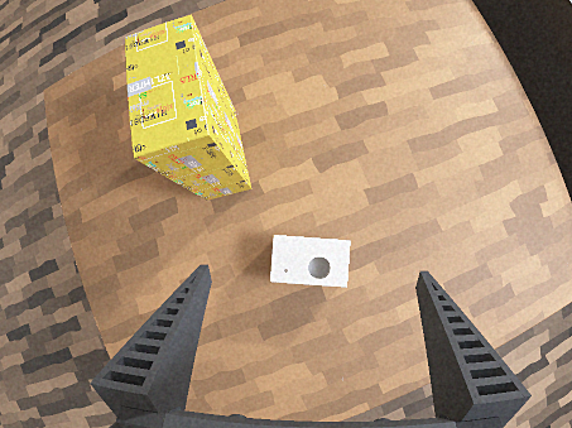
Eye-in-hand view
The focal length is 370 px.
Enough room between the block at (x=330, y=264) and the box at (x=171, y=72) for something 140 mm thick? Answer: no
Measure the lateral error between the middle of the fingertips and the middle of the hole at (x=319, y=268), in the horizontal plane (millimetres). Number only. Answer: 14
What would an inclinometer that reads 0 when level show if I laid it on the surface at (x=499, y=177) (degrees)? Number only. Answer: 0
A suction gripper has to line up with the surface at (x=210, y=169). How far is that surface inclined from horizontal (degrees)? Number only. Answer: 90
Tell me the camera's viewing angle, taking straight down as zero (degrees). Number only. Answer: 7
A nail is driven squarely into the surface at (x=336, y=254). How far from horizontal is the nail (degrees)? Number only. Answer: 90
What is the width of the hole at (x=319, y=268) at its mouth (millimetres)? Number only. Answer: 25
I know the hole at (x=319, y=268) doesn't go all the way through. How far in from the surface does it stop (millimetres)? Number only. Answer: 22
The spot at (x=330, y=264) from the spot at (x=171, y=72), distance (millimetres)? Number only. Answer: 259
